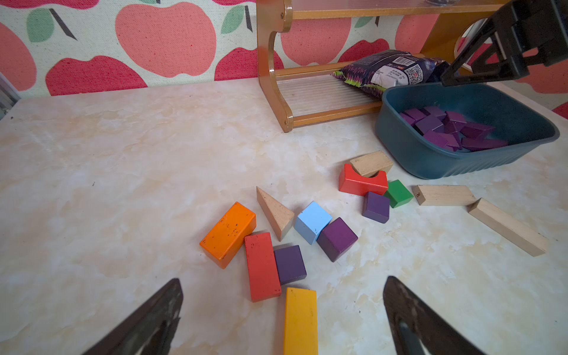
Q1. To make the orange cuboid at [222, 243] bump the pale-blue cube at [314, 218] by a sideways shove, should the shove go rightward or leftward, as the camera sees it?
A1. rightward

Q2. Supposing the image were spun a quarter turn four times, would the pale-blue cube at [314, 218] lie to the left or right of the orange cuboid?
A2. right

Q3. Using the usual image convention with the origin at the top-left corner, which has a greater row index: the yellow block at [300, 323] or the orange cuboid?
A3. the yellow block

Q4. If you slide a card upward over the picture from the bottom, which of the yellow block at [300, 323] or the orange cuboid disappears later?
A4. the orange cuboid

